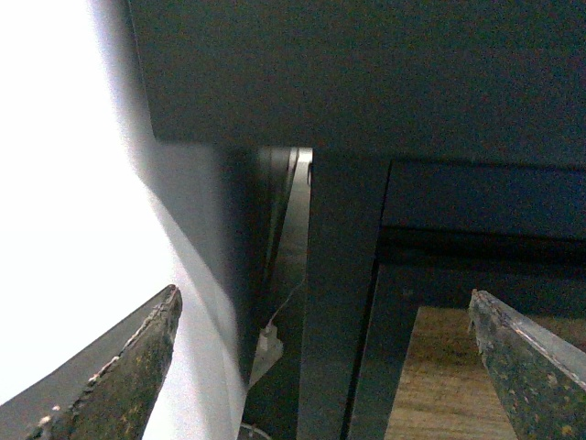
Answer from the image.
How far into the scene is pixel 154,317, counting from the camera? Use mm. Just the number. 84
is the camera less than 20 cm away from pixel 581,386 yes
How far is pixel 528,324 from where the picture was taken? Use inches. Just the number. 3.2
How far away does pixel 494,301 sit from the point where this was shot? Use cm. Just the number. 9.0
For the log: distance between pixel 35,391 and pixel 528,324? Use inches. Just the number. 3.9
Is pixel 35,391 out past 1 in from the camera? yes
